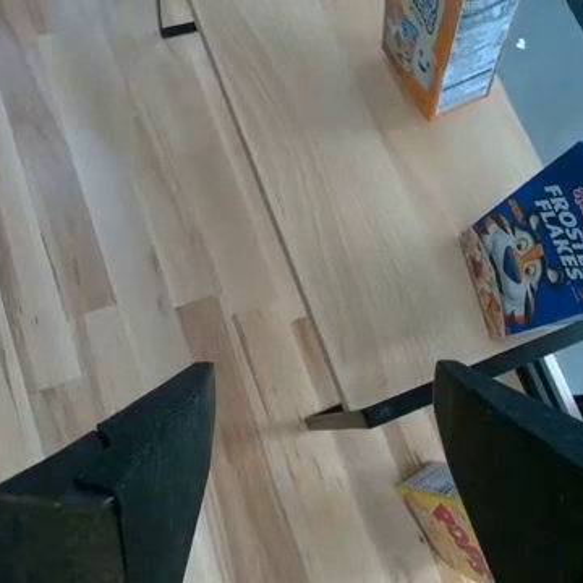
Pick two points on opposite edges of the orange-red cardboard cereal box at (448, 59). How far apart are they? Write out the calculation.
Actual span ≈ 7.2 cm
Opposite edges: (389, 59), (497, 59)
Span in pixels = 497 − 389 = 108 px
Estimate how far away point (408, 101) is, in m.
0.364
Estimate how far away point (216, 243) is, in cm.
47.5
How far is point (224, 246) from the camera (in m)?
0.476
